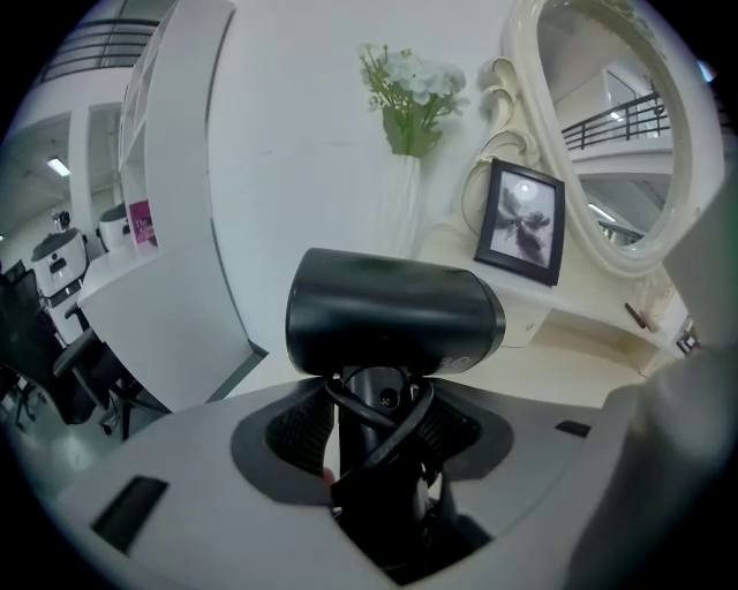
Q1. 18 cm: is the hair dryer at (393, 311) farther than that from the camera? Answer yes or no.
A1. no

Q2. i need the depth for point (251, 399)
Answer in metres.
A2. 0.063 m

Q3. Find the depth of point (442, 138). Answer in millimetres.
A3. 216 mm

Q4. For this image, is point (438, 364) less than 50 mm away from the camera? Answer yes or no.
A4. no

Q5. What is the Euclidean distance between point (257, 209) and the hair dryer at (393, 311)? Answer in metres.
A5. 0.569 m

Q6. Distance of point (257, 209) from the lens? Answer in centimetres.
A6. 44.4 cm

